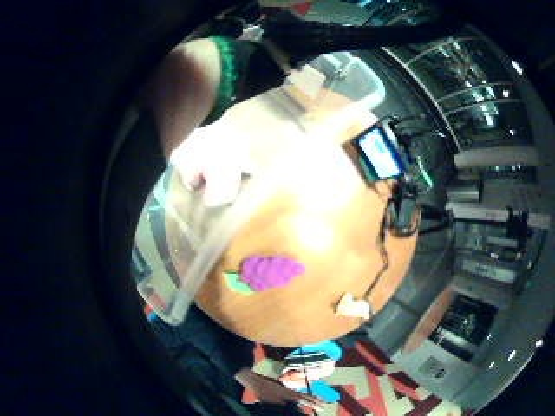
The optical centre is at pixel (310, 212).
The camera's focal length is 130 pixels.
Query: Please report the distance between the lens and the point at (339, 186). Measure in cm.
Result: 30.6
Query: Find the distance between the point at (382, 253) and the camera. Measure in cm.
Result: 35.1
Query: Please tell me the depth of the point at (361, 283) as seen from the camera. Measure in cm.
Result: 34.0
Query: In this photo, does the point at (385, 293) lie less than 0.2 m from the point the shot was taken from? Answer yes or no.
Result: no
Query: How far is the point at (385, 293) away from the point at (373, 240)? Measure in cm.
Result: 23.0
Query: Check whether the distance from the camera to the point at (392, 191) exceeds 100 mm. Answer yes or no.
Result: yes
